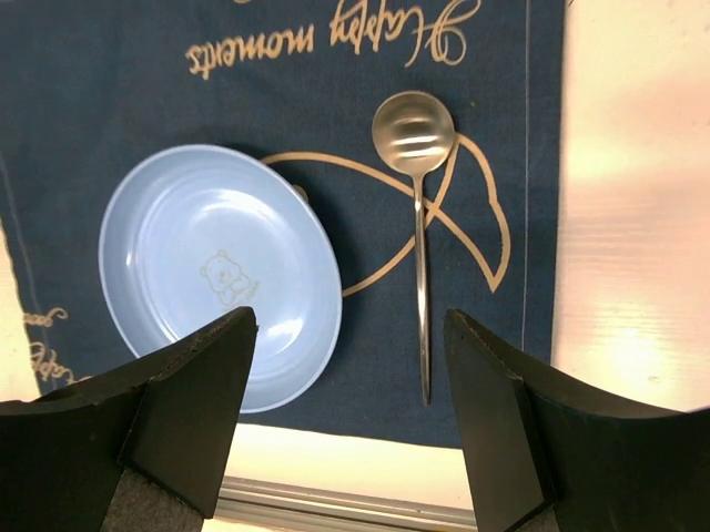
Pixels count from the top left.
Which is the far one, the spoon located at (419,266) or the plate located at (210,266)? The plate
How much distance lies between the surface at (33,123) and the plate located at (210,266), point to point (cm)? 19.2 cm
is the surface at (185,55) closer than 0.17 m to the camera No
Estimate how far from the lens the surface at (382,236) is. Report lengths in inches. 11.5 in
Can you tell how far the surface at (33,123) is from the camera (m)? 0.352 m
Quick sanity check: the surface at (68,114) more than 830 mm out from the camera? No
